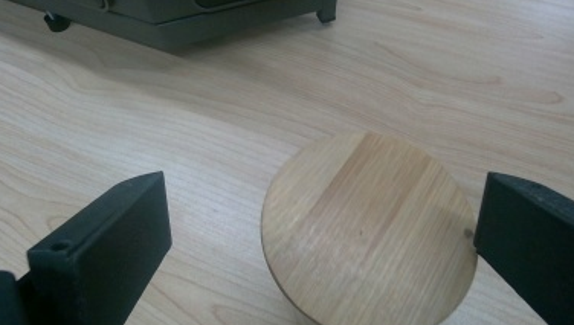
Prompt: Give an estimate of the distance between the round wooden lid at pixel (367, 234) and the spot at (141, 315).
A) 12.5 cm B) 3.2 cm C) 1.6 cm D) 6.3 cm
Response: A

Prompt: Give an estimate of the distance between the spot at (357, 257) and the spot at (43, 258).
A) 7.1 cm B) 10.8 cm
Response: A

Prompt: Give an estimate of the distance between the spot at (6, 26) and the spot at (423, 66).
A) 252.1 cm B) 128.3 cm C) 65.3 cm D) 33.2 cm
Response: D

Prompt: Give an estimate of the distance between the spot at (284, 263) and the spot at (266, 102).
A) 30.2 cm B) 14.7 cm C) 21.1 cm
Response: B

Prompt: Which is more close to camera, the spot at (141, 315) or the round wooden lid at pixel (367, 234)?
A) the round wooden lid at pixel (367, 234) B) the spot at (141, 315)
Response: A

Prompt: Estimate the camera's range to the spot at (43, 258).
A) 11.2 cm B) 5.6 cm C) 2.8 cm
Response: B

